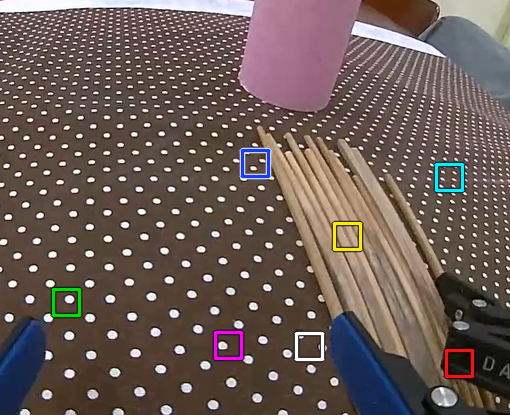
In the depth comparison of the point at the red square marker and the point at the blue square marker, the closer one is the point at the red square marker.
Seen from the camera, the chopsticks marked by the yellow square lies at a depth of 198 millimetres.
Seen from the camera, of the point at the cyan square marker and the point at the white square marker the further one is the point at the cyan square marker.
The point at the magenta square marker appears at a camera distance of 141 millimetres.
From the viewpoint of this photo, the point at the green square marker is 134 millimetres away.
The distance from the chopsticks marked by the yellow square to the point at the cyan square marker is 146 millimetres.
